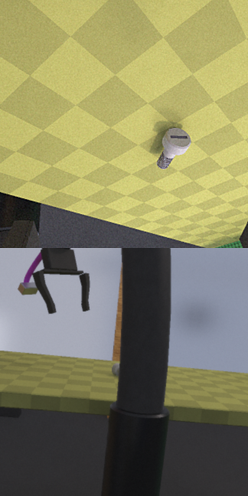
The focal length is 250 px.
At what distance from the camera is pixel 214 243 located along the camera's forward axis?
77.3 cm

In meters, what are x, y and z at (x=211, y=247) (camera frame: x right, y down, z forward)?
(0.289, 0.411, 0.820)

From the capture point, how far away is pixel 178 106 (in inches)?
10.64

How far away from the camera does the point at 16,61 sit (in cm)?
20.4

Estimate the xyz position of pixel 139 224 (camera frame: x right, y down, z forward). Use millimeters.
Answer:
(34, 220, 543)

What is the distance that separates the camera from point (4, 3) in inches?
6.75

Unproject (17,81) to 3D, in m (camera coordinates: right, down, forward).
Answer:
(-0.091, -0.036, 0.219)

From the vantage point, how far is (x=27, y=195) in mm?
377

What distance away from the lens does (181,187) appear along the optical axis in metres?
0.43

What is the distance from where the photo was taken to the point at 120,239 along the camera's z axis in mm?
2706

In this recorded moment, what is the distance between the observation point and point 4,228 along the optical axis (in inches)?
16.39

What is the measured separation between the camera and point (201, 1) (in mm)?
189
